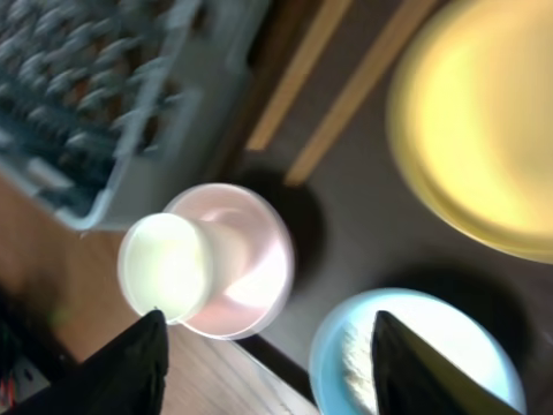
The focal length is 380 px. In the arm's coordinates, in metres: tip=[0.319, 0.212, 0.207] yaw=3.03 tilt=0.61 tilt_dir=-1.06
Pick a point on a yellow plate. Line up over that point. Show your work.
Yellow plate: pixel (513, 119)
Going straight down, the gripper lands at: (368, 264)
Error right in the image ≈ 0.099 m
Error up in the image ≈ 0.105 m
Image right, in the arm's axes = (cos(yaw), sin(yaw)) = (cos(3.03), sin(3.03)) = (-0.994, 0.111)
Image up, in the arm's axes = (-sin(yaw), cos(yaw)) = (-0.111, -0.994)
Move = error right × image right + error up × image up = 0.099 × (-0.994, 0.111) + 0.105 × (-0.111, -0.994) = (-0.110, -0.093) m
New position = tip + move = (0.319, 0.212) + (-0.110, -0.093) = (0.209, 0.119) m
Length of the move = √((-0.110)² + (-0.093)²) = 0.144 m
Lined up before the move (within 0.02 m)? 0.144 ≥ 0.02, so no
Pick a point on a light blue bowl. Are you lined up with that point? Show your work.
Light blue bowl: pixel (487, 368)
Going straight down, the gripper lands at: (368, 264)
Error right in the image ≈ 0.076 m
Error up in the image ≈ -0.056 m
Image right, in the arm's axes = (cos(yaw), sin(yaw)) = (cos(3.03), sin(3.03)) = (-0.994, 0.111)
Image up, in the arm's axes = (-sin(yaw), cos(yaw)) = (-0.111, -0.994)
Move = error right × image right + error up × image up = 0.076 × (-0.994, 0.111) + (-0.056) × (-0.111, -0.994) = (-0.069, 0.064) m
New position = tip + move = (0.319, 0.212) + (-0.069, 0.064) = (0.250, 0.276) m
Length of the move = √((-0.069)² + 0.064²) = 0.094 m
Lined up (within 0.02 m)? 0.094 ≥ 0.02, so no
